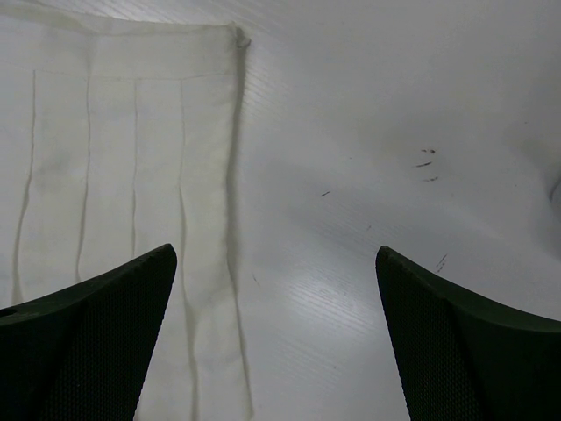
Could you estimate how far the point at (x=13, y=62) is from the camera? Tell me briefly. 25.7 centimetres or so.
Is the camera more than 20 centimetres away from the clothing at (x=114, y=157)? yes
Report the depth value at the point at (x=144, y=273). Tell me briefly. 11.6 centimetres, roughly.
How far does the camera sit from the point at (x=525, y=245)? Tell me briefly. About 28.7 centimetres from the camera.
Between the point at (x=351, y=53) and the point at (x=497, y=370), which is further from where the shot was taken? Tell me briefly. The more distant is the point at (x=351, y=53).
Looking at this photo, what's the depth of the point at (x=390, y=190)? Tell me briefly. It's about 27.7 centimetres away.
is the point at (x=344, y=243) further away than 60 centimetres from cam no
